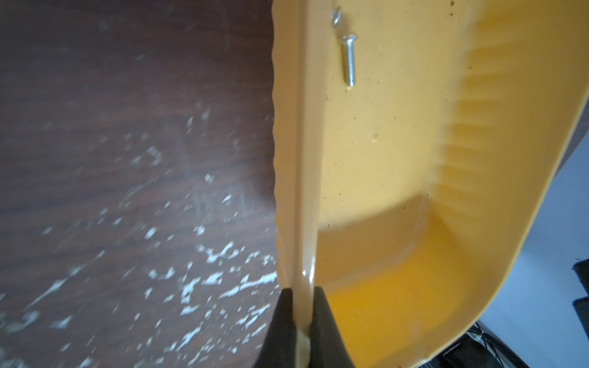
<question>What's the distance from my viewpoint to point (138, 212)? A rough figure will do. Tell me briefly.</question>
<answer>Its depth is about 14 centimetres.</answer>
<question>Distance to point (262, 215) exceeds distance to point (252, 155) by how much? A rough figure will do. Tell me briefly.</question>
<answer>Estimated 3 centimetres.</answer>
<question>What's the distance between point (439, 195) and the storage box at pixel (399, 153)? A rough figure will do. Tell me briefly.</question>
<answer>Close to 6 centimetres.</answer>
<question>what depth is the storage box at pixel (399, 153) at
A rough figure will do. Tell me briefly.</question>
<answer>About 17 centimetres from the camera.</answer>
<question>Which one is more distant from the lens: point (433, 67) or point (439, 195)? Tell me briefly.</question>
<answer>It's point (439, 195).</answer>
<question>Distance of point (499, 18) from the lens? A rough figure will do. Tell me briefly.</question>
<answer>It's about 14 centimetres away.</answer>
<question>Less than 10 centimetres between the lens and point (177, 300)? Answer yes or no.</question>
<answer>no</answer>
